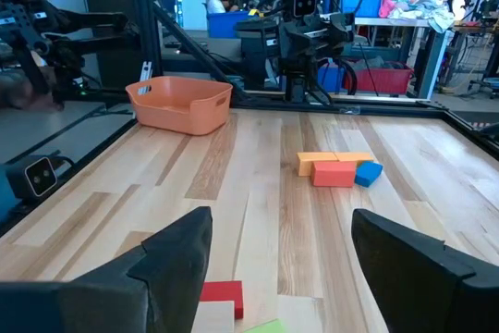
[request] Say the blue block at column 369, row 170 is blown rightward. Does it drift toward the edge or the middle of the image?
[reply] the edge
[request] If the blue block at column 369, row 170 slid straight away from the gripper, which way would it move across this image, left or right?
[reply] right
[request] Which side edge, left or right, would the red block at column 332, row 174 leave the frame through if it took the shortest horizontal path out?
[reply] right
